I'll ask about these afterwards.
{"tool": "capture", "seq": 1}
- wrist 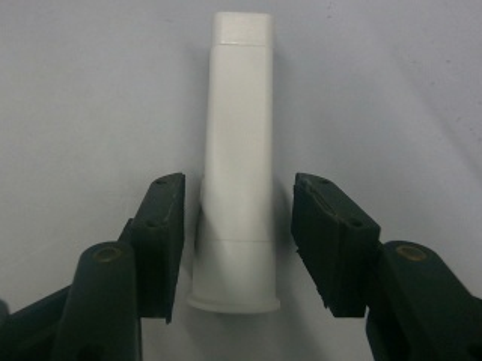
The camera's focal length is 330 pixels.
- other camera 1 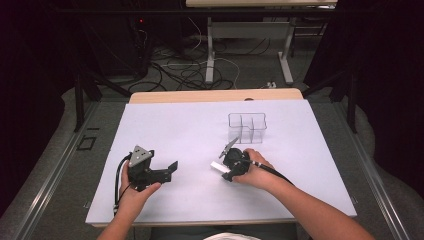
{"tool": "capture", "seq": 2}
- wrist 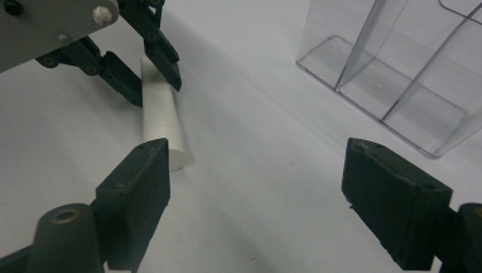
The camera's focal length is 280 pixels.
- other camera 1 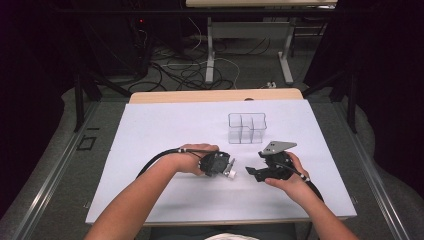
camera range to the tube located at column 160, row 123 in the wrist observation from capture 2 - 17.1cm
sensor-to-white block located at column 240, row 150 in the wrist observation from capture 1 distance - 9.4cm
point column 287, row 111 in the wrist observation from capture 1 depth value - 12.0cm
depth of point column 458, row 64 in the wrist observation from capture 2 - 14.2cm
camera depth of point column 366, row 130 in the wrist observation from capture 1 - 12.2cm
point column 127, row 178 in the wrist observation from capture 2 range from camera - 6.9cm
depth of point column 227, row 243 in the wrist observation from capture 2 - 15.5cm
